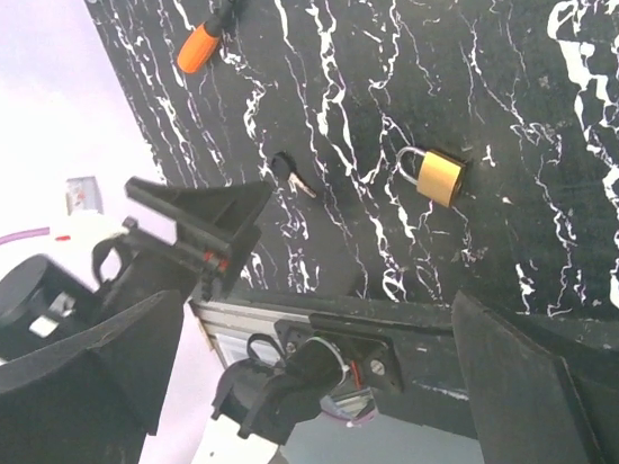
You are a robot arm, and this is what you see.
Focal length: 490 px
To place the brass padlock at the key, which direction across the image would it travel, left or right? Left
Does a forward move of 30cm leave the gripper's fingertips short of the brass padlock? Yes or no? No
